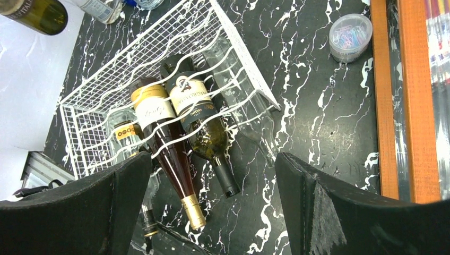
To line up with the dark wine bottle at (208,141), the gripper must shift left.
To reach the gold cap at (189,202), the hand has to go left.
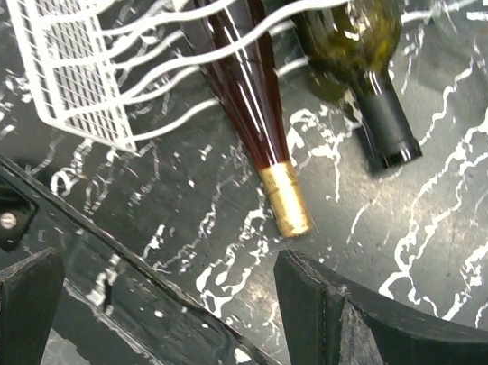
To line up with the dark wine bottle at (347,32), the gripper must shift right.
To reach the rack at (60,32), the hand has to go left.
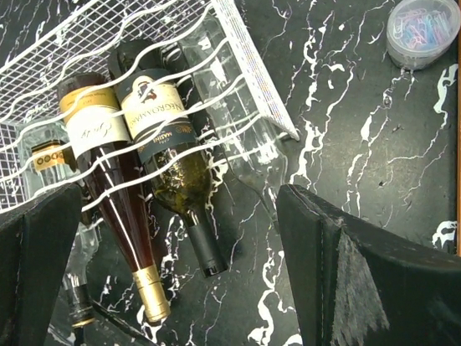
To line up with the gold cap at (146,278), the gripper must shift left.
